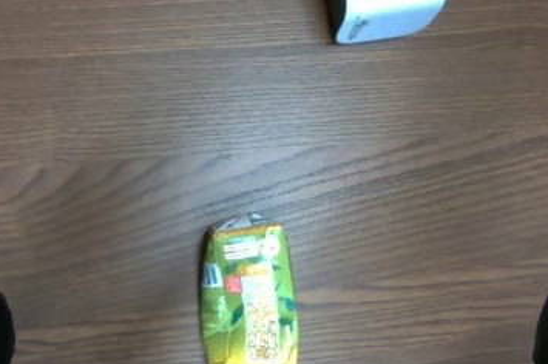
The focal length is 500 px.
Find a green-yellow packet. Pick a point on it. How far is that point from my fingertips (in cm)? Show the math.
Where the fingertips would meet: pixel (264, 320), depth ≈ 9.5 cm
Green-yellow packet: pixel (250, 321), depth ≈ 37.1 cm
Ahead = object depth - fingertip depth = 37.1 - 9.5 = 27.6 cm
Right of the fingertips ≈ -1.3 cm
Down from the fingertips ≈ 9.8 cm
Distance = √(ahead² + right² + down²) = √(27.6² + (-1.3)² + 9.8²) = 29.3 cm
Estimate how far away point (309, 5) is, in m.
0.453
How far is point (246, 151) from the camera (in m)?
0.424
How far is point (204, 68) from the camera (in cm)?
42.8
